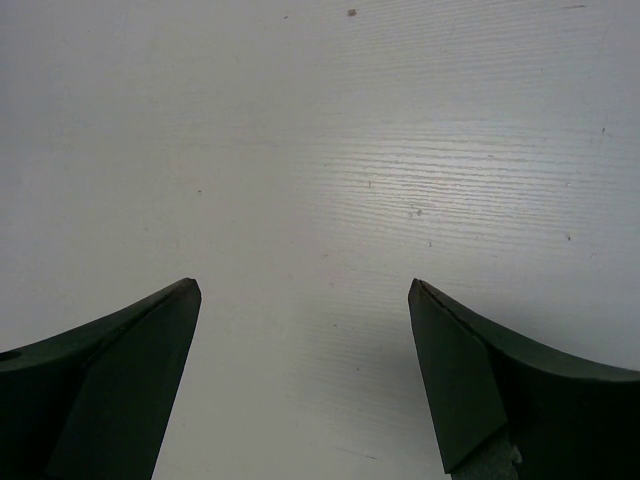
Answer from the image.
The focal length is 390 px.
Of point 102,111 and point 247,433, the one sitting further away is point 102,111.
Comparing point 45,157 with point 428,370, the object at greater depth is point 45,157.
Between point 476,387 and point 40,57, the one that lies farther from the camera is point 40,57.
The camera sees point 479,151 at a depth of 10.0 inches.
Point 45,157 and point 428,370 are 18.4 inches apart.
